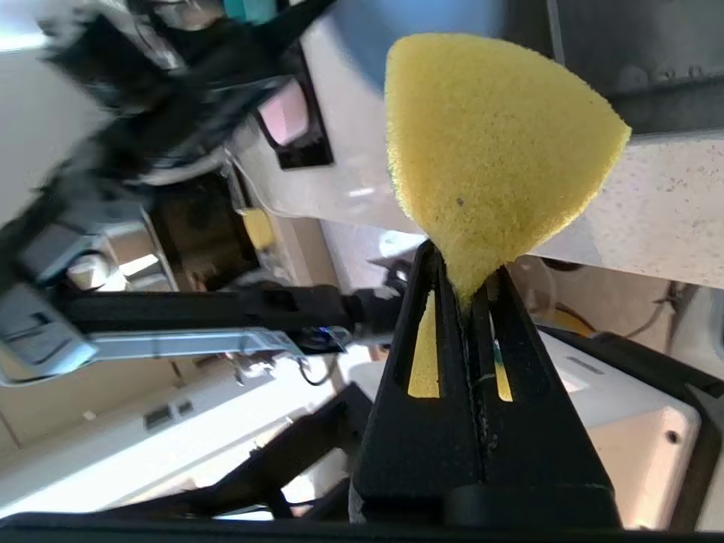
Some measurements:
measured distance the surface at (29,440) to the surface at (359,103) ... 4.37m
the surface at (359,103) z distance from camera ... 0.69m
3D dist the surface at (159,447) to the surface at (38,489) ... 0.75m
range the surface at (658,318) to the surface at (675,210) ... 0.94m
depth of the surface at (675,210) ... 0.31m
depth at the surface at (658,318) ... 1.09m
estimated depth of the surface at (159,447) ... 3.67m
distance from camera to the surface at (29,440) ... 3.92m
